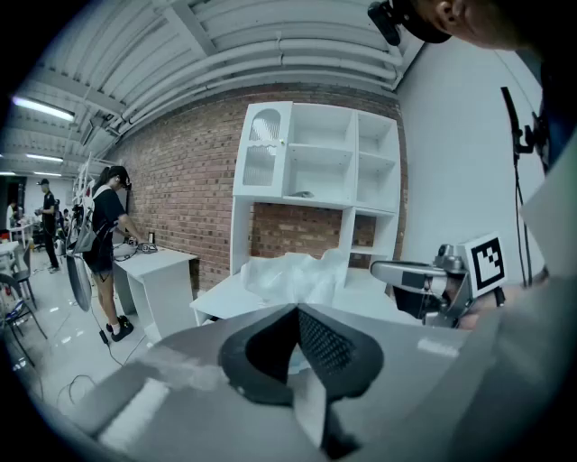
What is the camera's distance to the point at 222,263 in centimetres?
115.5

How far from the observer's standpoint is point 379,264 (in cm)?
18.4

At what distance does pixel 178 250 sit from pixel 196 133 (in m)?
1.246

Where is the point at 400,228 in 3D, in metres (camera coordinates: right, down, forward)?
(0.924, -0.042, 0.972)

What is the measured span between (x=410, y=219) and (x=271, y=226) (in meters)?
1.153

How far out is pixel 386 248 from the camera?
2.484 ft

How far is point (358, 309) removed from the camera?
0.569 meters

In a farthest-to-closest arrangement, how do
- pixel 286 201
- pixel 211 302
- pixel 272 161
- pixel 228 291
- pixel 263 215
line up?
1. pixel 263 215
2. pixel 286 201
3. pixel 272 161
4. pixel 228 291
5. pixel 211 302

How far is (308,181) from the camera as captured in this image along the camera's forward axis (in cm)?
94.5

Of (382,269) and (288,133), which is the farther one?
(288,133)

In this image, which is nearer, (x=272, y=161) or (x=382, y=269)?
(x=382, y=269)

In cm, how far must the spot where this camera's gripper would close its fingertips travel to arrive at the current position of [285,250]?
97.8

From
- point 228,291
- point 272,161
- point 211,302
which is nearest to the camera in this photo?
point 211,302

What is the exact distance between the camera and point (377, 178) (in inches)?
34.83

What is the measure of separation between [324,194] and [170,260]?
1.366 meters

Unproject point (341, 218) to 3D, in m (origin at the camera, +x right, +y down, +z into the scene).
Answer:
(0.385, -0.115, 1.016)

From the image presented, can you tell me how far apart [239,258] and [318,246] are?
600 millimetres

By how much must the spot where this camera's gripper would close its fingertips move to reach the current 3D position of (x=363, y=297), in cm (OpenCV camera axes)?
(39.6, 30.3, 55.9)

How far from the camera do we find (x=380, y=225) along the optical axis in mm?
857

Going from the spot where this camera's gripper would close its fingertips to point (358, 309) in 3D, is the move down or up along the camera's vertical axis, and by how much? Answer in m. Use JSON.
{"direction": "down", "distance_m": 0.312}

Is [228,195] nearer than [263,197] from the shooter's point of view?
No

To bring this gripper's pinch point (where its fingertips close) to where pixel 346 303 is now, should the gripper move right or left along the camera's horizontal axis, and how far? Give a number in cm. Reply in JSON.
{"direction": "right", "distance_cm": 27.0}

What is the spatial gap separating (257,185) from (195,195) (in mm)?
825

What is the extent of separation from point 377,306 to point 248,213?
1008 millimetres

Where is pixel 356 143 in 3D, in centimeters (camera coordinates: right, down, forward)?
(38.8, -53.8, 68.2)

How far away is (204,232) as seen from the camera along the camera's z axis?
1.145 meters

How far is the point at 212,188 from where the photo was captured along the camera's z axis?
1098mm
